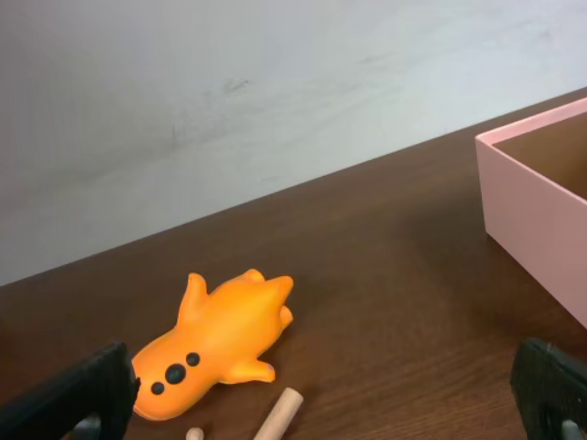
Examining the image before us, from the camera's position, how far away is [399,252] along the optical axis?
1.320ft

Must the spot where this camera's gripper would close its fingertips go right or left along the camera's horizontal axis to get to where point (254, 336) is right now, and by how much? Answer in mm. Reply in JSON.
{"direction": "left", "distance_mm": 37}

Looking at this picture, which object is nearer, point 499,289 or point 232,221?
point 499,289

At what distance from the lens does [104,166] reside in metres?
0.615

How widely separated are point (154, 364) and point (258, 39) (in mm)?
430

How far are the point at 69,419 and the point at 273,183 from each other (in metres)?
0.571

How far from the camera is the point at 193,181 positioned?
2.069 feet

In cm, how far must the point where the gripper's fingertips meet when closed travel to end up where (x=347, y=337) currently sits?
24.5

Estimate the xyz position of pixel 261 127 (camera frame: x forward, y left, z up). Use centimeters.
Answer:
(59.6, 4.7, 13.7)

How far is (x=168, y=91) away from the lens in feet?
1.864

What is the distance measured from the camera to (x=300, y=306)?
15.21 inches

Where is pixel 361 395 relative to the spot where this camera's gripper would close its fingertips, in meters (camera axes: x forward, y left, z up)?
(0.183, -0.041, -0.091)

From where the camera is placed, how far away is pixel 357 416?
0.265 meters

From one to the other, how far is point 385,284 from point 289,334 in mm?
100

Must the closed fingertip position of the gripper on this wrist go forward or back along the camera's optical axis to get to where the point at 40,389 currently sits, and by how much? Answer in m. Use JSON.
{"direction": "back", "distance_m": 0.021}

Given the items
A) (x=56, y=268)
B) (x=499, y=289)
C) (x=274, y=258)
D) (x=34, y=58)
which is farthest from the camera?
(x=56, y=268)

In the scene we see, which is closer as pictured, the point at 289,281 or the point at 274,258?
the point at 289,281

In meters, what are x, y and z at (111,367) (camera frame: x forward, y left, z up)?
(0.089, 0.039, -0.032)

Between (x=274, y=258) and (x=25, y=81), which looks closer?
(x=274, y=258)

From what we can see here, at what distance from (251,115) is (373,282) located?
33.0 cm

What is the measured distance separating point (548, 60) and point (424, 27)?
0.205m

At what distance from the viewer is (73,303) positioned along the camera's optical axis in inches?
21.87

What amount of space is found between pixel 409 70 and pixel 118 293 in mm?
507

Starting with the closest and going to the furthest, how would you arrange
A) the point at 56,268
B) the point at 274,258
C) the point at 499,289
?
the point at 499,289 → the point at 274,258 → the point at 56,268

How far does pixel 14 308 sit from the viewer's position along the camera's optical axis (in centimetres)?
60.6

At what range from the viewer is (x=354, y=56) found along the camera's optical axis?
555 millimetres

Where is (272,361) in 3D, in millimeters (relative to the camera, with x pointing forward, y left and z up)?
(338, 17, -120)
